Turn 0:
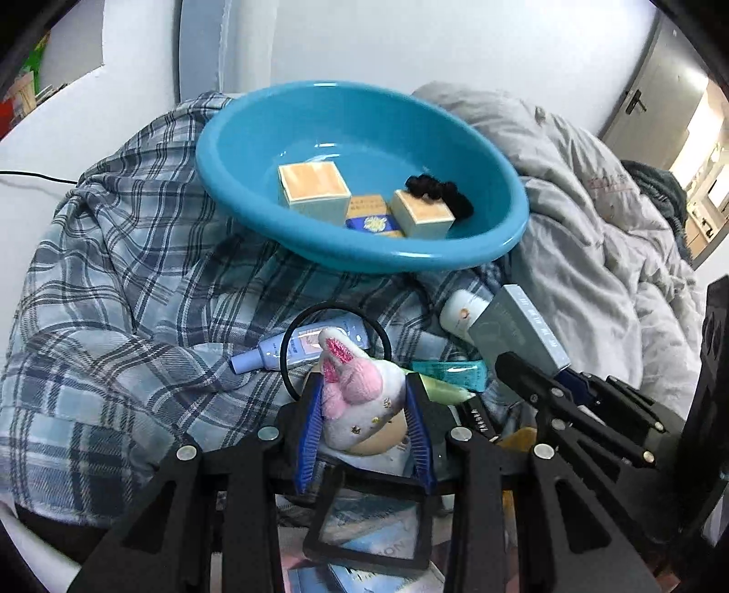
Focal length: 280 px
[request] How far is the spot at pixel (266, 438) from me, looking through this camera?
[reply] around 73 millimetres
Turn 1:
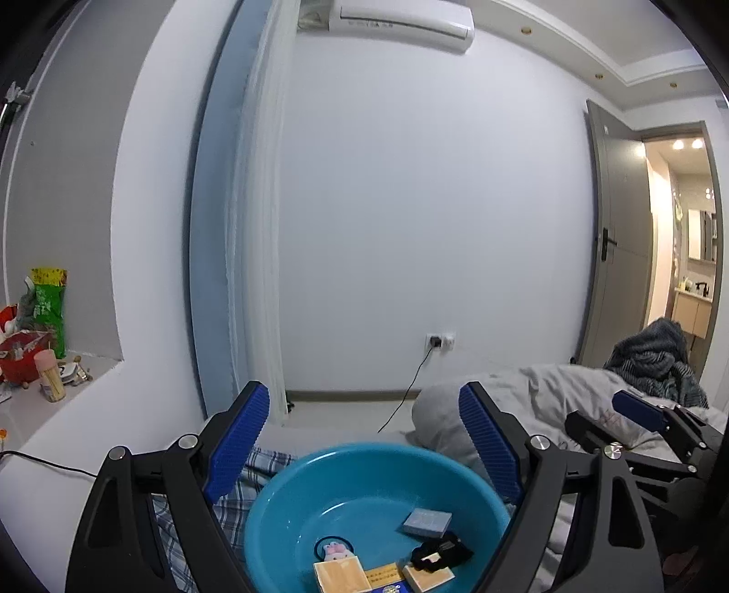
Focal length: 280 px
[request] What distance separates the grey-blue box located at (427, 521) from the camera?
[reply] around 328 millimetres
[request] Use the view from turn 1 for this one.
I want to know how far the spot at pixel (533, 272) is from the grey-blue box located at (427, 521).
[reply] around 1543 millimetres
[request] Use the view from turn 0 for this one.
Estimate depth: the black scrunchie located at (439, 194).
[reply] around 274 millimetres
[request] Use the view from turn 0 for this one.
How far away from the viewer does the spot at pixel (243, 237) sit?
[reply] around 255 millimetres
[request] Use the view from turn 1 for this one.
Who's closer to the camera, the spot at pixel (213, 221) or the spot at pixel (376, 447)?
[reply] the spot at pixel (376, 447)
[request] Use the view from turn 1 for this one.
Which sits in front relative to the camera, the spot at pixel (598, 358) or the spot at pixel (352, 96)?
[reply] the spot at pixel (352, 96)
